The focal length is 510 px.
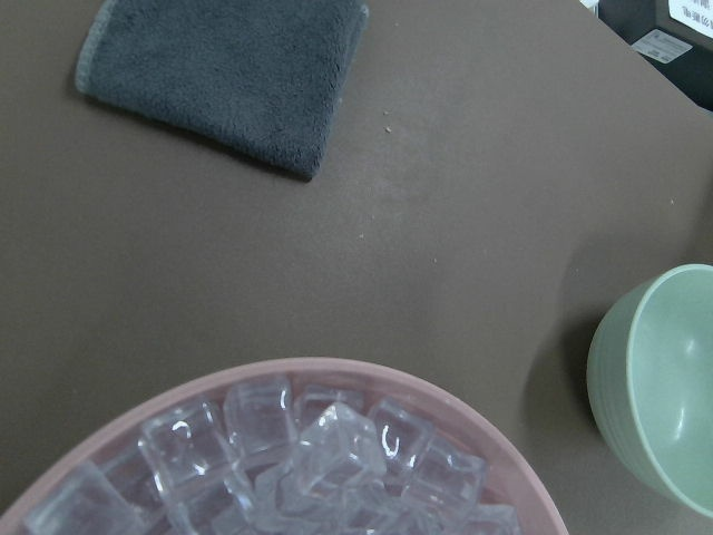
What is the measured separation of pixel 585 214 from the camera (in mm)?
344

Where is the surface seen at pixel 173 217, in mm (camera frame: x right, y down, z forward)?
(-89, -23, 250)

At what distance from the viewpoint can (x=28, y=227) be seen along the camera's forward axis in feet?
0.745

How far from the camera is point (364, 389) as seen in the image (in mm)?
173

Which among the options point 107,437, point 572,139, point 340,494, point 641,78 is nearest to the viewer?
point 107,437

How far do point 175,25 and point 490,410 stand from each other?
0.868 ft

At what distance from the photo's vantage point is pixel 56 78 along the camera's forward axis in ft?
0.797

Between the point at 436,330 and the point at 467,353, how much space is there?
0.076 feet

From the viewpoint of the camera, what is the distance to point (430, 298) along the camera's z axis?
0.291 m

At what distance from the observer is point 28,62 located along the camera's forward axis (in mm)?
240

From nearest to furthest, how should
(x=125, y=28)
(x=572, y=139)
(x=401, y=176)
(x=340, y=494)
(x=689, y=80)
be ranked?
(x=340, y=494) < (x=125, y=28) < (x=401, y=176) < (x=572, y=139) < (x=689, y=80)

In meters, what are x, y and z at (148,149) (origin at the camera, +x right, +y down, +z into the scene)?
(-0.102, -0.057, 0.252)

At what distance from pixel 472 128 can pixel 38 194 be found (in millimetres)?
241

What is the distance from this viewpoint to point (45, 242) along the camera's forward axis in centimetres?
22.8

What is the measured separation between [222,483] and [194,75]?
0.626 feet

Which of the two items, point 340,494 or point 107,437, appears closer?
point 107,437

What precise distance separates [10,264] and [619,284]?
34.6cm

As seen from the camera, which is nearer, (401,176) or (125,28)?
(125,28)

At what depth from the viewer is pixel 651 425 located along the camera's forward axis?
316mm

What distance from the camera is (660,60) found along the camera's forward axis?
0.513m

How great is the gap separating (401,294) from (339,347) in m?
0.046

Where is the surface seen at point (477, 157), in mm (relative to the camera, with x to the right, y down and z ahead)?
(75, -67, 321)

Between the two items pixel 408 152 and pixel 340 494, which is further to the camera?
pixel 408 152
